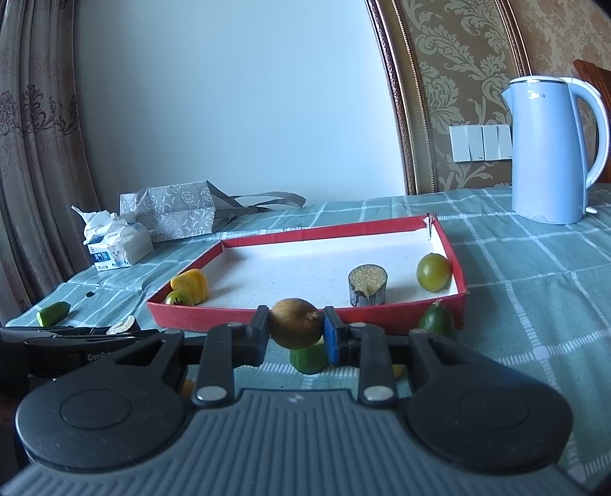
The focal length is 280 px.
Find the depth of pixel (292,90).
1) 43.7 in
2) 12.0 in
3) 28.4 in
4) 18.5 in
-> 3)
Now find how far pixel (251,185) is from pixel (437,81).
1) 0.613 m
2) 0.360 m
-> 1)
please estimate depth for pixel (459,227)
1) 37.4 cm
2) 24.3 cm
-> 1)
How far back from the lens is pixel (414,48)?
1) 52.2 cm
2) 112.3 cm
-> 1)
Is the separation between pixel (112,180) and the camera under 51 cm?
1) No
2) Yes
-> 1)
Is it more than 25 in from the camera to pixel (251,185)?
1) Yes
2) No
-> 1)
